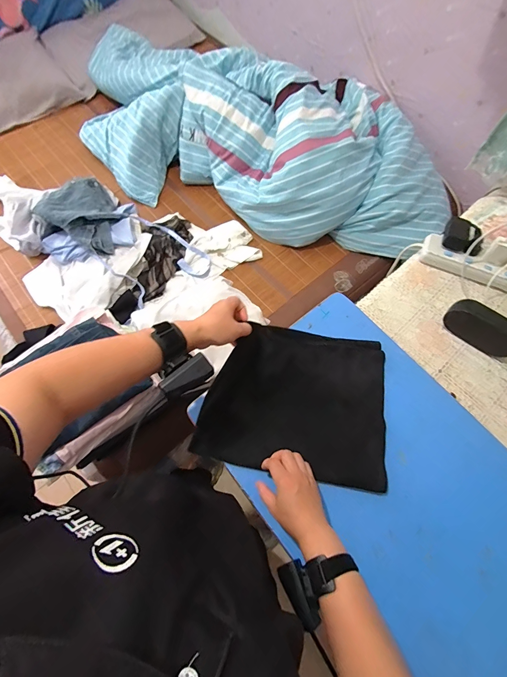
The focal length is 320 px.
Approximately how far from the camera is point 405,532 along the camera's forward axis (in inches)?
20.28

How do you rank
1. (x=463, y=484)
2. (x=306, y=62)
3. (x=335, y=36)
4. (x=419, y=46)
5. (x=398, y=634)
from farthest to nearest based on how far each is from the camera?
(x=306, y=62)
(x=335, y=36)
(x=419, y=46)
(x=463, y=484)
(x=398, y=634)

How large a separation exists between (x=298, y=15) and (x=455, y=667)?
6.332 ft

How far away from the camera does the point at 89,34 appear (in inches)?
60.03

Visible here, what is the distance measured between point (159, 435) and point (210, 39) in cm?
197.9

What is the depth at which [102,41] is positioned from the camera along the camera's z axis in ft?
4.814

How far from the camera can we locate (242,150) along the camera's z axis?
110.9 cm

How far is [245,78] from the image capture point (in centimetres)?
115.5

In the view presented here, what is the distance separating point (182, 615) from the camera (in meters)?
0.186

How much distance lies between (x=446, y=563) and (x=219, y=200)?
125.0cm

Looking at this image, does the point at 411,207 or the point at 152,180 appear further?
the point at 152,180

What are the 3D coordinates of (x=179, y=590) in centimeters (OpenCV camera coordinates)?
(-4.6, 15.6, 19.9)

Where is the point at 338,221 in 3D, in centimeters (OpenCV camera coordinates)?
(29.0, -39.6, 108.9)

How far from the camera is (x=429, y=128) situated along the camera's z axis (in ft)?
3.831

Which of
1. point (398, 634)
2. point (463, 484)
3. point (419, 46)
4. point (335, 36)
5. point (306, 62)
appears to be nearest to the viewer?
point (398, 634)

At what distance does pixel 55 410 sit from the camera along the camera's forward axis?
0.322 m

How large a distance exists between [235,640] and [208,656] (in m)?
0.021

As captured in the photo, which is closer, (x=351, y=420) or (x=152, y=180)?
(x=351, y=420)

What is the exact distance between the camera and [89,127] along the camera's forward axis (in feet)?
4.271

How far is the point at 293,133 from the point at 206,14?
1.236 m

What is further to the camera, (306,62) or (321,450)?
(306,62)

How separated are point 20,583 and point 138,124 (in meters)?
1.389

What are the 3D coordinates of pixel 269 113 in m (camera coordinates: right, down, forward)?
(0.055, -0.767, 1.092)
